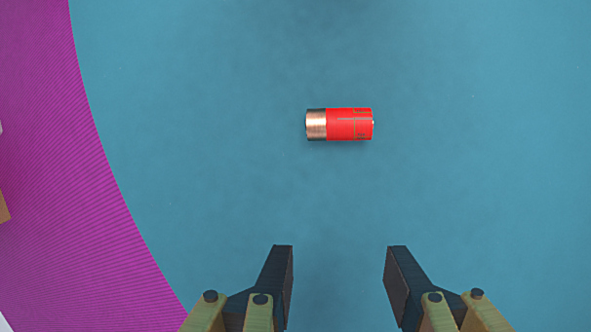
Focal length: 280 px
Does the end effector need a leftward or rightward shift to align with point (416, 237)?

That's right.

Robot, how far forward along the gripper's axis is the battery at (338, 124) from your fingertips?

Looks like 10.9 centimeters.

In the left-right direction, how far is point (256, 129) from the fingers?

6.3 centimeters to the left.

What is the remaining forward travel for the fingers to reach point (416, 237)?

Around 13.1 centimeters to go.

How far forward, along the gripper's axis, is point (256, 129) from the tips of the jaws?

That'd be 13.8 centimeters.

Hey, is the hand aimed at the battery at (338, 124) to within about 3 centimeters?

no

